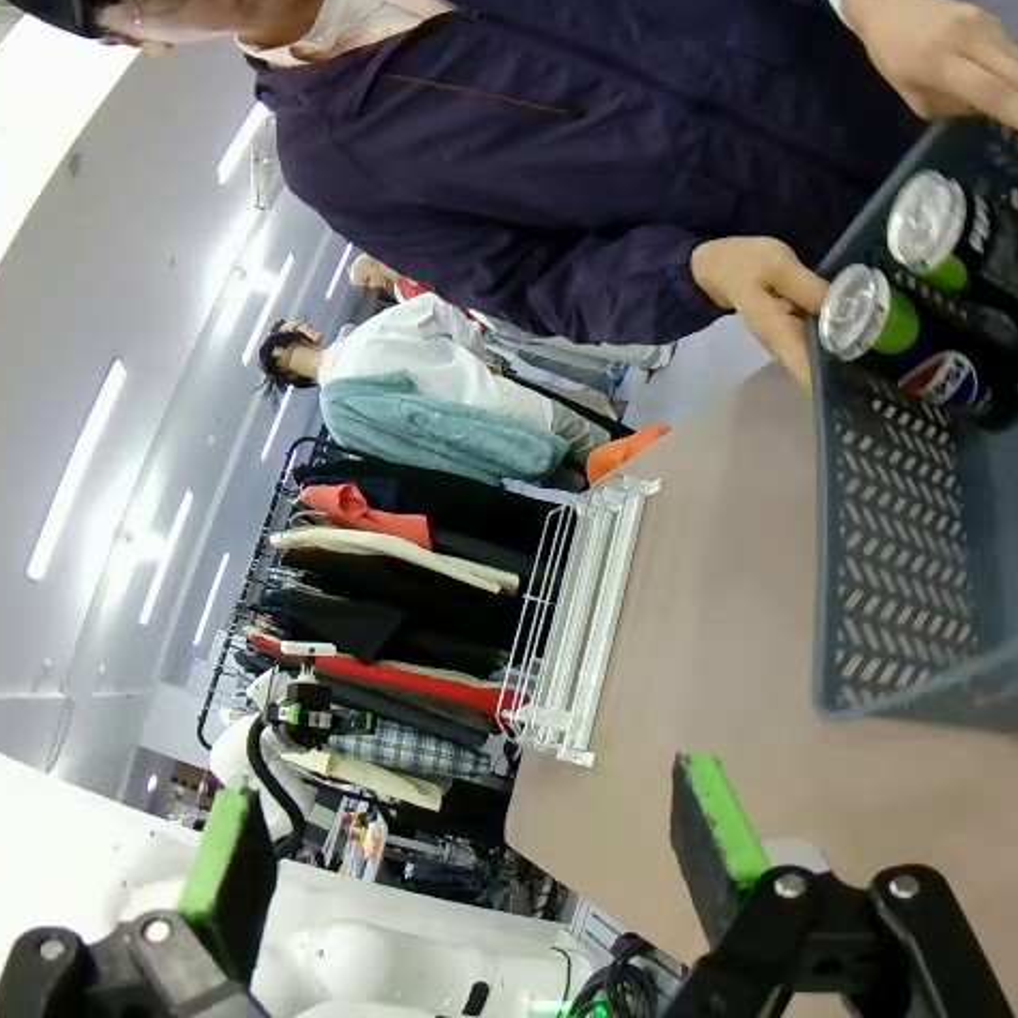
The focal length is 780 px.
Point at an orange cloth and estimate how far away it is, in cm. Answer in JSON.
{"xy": [341, 502], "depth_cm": 197.1}
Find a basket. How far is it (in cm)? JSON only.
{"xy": [997, 562], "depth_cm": 39.9}
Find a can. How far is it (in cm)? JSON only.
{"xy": [875, 326], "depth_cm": 38.8}
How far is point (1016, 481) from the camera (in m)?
0.399
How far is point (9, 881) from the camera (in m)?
1.338
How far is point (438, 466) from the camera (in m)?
2.246
